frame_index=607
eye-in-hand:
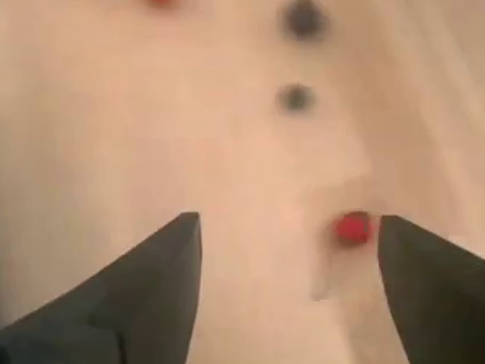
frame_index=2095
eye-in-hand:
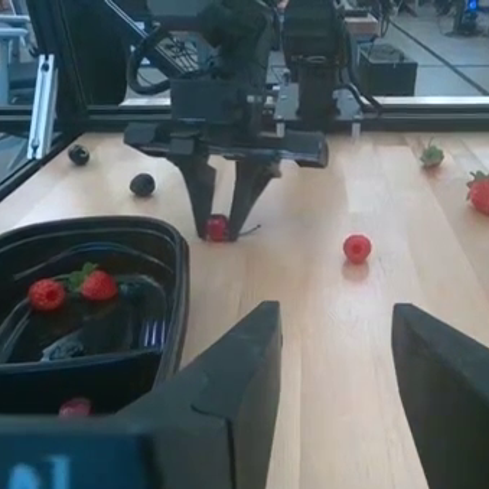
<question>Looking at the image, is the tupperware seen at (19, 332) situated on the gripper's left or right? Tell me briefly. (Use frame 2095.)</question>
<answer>My answer: left.</answer>
